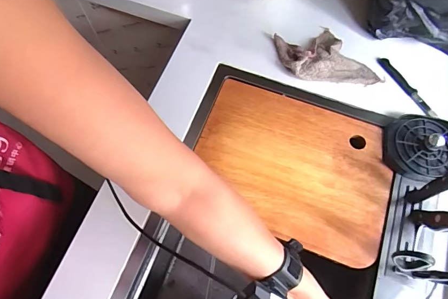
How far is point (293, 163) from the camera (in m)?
0.602
